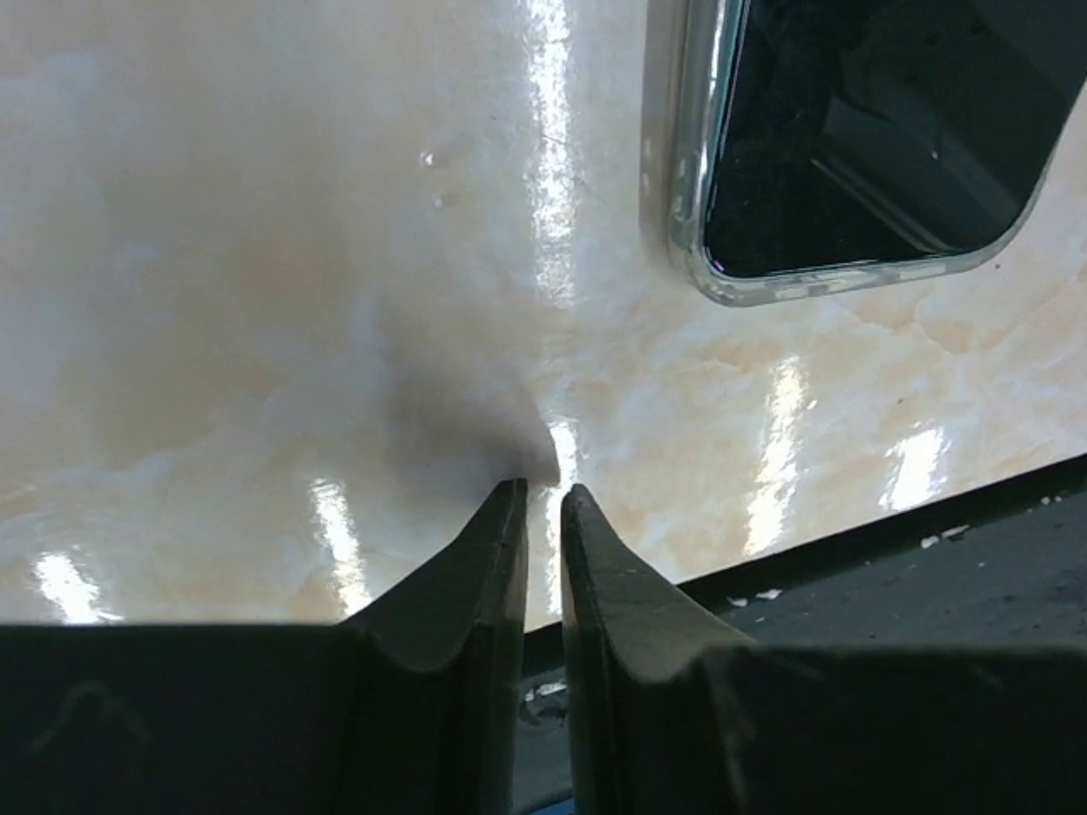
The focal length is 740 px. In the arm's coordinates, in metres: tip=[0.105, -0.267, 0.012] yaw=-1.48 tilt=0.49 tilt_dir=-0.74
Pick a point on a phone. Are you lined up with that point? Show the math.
Phone: pixel (872, 114)
Going straight down, the gripper lands at: (529, 490)
Offset right in the picture ≈ 0.055 m
Offset up in the picture ≈ 0.073 m
Picture right, in the arm's axes = (cos(yaw), sin(yaw)) = (cos(-1.48), sin(-1.48)) = (0.091, -0.996)
Picture up, in the arm's axes = (-sin(yaw), cos(yaw)) = (0.996, 0.091)
Move = offset right × picture right + offset up × picture up = 0.055 × (0.091, -0.996) + 0.073 × (0.996, 0.091) = (0.078, -0.048) m
Target = tip + move = (0.105, -0.267) + (0.078, -0.048) = (0.183, -0.315) m
Distance to move = √(0.078² + (-0.048)²) = 0.092 m
Lined up (within 0.02 m)? 0.092 ≥ 0.02, so no
